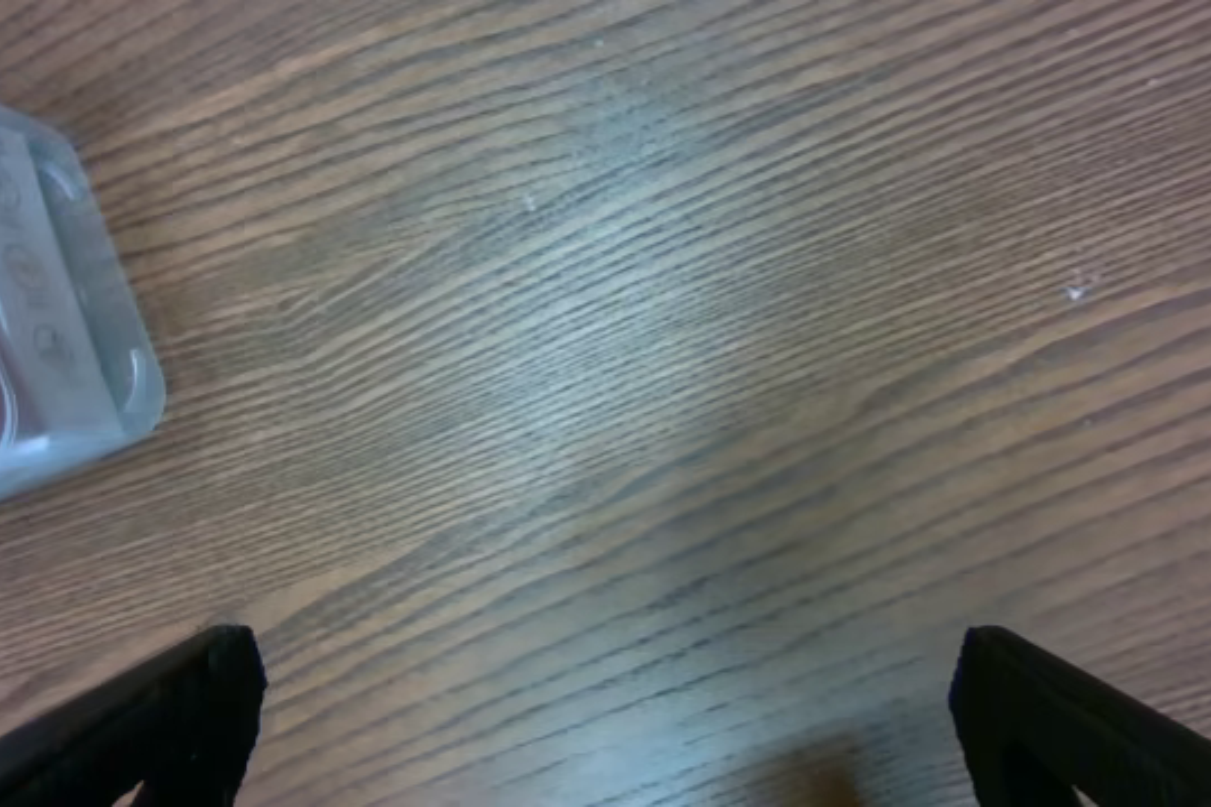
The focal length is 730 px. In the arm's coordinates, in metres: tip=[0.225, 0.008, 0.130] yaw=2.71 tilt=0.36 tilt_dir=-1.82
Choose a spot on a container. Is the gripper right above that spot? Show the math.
Container: at (23, 368)
Where the gripper would land: (628, 478)
Offset right in the image ≈ -0.163 m
Offset up in the image ≈ 0.035 m
Image right, in the arm's axes = (cos(yaw), sin(yaw)) = (cos(2.71), sin(2.71)) = (-0.908, 0.418)
Image up, in the arm's axes = (-sin(yaw), cos(yaw)) = (-0.418, -0.908)
Move = offset right * image right + offset up * image up = -0.163 * (-0.908, 0.418) + 0.035 * (-0.418, -0.908) = (0.133, -0.100) m
Goal = tip + move = (0.225, 0.008) + (0.133, -0.100) = (0.358, -0.092) m
Length of the move = sqrt(0.133^2 + (-0.100)^2) = 0.166 m
Lined up (within 0.02 m)? 0.166 >= 0.02, so no
